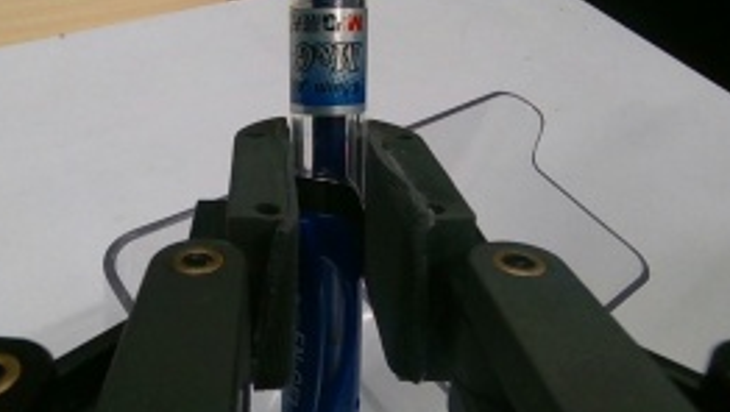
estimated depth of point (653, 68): 45.4 cm
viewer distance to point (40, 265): 20.5 cm
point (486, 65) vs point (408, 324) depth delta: 30.1 cm
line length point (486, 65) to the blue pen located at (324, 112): 30.3 cm
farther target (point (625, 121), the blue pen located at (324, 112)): Point (625, 121)
